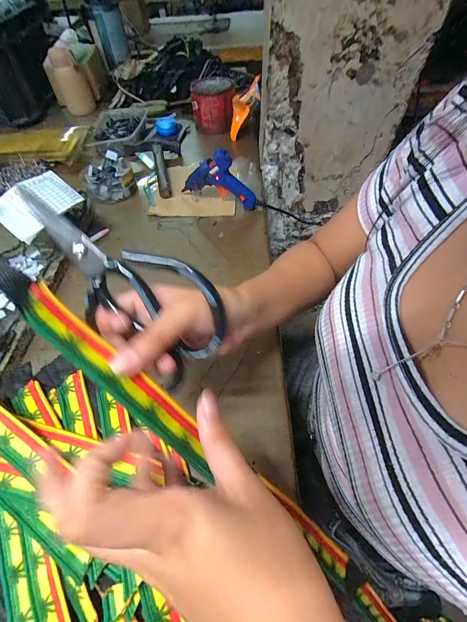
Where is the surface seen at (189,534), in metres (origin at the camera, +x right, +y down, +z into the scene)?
(-0.018, 0.090, 0.114)

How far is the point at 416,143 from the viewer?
221mm

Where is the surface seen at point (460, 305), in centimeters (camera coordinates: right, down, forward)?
(13.0, -0.3, 16.3)

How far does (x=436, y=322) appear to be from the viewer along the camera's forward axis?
0.176 metres

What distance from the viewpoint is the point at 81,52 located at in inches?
32.21

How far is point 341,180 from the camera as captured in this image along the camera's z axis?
1.699 ft

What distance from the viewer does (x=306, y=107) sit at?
0.425 meters

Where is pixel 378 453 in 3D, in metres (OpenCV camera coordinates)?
(0.097, 0.095, 0.190)

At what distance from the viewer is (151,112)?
746 mm

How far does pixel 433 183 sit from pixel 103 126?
77.6 centimetres

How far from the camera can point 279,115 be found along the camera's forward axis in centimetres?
44.3

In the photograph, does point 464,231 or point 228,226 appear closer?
point 464,231

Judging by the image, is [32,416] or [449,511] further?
[32,416]

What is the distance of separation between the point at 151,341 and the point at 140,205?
427 mm

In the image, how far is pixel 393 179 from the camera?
0.249m

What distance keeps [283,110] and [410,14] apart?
174 mm

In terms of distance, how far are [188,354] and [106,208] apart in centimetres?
46.1

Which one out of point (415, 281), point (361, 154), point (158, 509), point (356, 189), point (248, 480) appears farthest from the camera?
point (356, 189)

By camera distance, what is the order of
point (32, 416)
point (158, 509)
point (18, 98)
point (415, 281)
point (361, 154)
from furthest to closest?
1. point (18, 98)
2. point (361, 154)
3. point (32, 416)
4. point (415, 281)
5. point (158, 509)

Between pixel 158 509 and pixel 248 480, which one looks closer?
pixel 158 509

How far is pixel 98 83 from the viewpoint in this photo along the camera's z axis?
83.6 centimetres

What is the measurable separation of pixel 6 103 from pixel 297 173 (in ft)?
2.837

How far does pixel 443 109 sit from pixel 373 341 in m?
0.176
